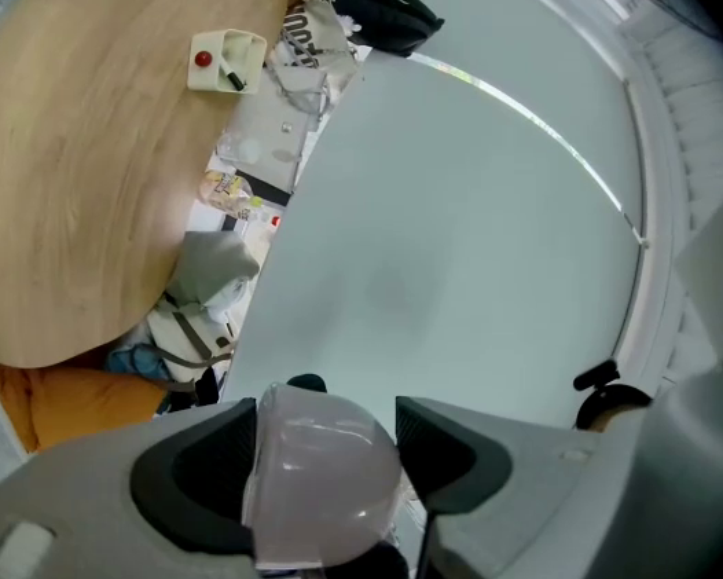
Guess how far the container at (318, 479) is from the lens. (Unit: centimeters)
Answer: 7.0
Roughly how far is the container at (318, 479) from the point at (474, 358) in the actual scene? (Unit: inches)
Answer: 30.8
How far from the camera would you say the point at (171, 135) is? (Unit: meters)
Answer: 0.257
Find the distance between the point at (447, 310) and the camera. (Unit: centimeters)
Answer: 68.2
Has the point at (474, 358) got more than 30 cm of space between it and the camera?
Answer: Yes
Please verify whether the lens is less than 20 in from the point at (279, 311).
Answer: No
